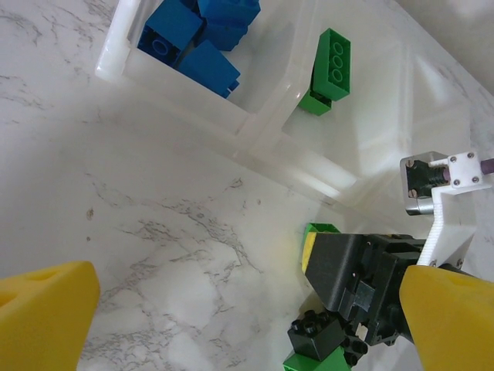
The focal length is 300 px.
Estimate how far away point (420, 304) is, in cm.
8.5
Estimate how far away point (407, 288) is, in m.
0.09
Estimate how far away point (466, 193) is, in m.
0.19
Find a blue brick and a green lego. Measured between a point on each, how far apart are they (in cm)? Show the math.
Blue brick: pixel (170, 28), depth ≈ 22.5 cm
Green lego: pixel (332, 66), depth ≈ 29.8 cm
Gap across the image ≈ 14.2 cm
Depth gap = 29.8 − 22.5 = 7.3 cm
Distance = √(gap across the image² + depth gap²) = √(14.2² + 7.3²) = 16.0 cm
